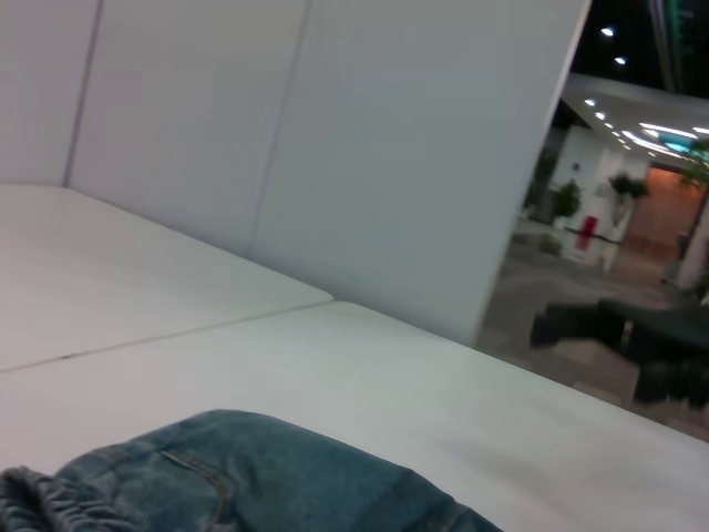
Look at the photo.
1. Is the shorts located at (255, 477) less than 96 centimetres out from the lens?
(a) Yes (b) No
a
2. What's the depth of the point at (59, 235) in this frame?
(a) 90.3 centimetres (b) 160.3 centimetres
a
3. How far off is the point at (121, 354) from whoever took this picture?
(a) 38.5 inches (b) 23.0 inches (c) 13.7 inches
b
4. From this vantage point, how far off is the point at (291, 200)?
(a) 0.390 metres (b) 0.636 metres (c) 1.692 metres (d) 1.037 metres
d
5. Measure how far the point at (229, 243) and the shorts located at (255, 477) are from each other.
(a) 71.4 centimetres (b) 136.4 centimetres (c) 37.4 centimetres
a
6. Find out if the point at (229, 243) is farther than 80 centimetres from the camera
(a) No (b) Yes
b
